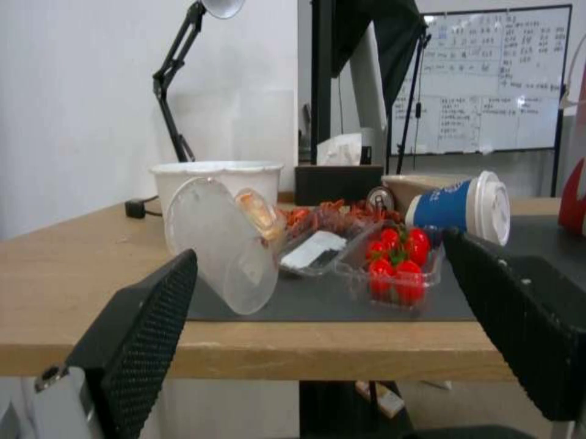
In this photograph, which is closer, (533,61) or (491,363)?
(491,363)

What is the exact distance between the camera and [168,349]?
93 millimetres

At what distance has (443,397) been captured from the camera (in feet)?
4.335

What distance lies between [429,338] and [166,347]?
20.9 centimetres

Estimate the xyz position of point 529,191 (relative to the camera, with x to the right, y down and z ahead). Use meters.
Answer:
(2.337, -0.250, 2.889)

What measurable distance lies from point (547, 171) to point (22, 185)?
3752 millimetres

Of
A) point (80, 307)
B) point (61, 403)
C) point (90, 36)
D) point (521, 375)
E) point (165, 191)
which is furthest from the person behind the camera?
point (90, 36)

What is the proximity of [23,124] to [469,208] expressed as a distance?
3.670 feet

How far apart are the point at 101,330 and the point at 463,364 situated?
237 millimetres

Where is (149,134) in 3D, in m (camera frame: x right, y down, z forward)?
(-0.410, -0.195, 0.842)

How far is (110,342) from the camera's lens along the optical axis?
72 millimetres

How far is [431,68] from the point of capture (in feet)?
8.016

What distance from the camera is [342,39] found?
1046mm

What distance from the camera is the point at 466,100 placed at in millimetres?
2483

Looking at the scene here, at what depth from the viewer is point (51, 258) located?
418 millimetres

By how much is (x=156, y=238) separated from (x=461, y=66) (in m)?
2.728

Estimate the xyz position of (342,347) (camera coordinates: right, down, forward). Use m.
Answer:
(0.038, 0.070, 0.226)

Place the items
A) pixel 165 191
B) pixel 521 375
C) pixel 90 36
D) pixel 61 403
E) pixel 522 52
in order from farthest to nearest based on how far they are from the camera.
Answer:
pixel 522 52, pixel 90 36, pixel 165 191, pixel 521 375, pixel 61 403

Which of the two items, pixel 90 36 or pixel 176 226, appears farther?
pixel 90 36

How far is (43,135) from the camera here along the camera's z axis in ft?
2.768

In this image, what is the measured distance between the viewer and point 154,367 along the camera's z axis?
0.085 m

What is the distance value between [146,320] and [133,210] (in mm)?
628

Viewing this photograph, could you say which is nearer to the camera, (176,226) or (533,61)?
(176,226)
